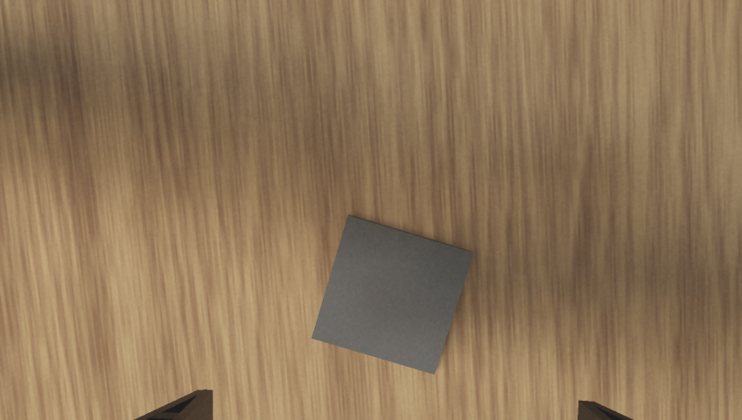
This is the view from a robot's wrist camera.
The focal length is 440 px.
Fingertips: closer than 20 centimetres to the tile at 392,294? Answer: yes
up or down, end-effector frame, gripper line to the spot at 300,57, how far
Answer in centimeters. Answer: Relative to where the jaws point in the wrist view, the spot at 300,57 is 13.0 centimetres up.
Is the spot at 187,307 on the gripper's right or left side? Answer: To grasp the spot at 187,307, the jaws have to slide left.
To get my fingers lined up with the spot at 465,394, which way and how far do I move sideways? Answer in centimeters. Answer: The side-to-side move that centers the gripper on the spot at 465,394 is 4.6 centimetres right.
